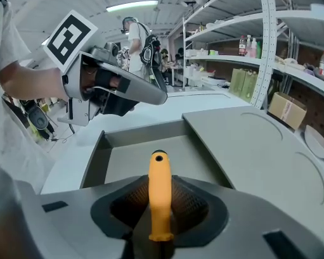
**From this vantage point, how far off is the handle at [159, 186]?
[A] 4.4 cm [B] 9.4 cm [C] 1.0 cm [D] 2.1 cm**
[B] 9.4 cm

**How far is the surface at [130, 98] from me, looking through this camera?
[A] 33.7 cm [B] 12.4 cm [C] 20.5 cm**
[B] 12.4 cm

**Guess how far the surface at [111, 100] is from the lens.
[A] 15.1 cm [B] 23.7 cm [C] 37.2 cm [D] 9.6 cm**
[A] 15.1 cm

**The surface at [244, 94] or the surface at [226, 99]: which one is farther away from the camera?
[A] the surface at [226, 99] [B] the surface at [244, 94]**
[B] the surface at [244, 94]

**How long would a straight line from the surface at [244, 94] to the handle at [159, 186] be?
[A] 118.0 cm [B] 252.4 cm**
[A] 118.0 cm

